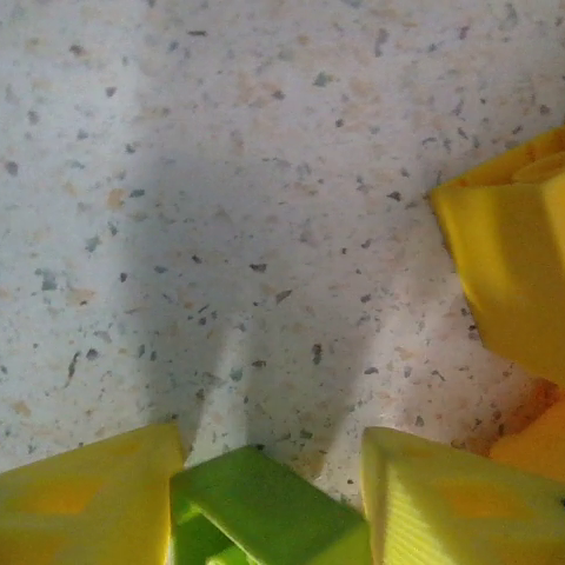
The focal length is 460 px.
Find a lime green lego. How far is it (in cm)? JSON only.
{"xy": [263, 511], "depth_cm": 7.5}
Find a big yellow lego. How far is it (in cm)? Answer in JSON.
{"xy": [545, 271], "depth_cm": 7.1}
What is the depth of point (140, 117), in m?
0.082
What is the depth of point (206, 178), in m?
0.086
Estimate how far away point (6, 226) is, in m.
0.082
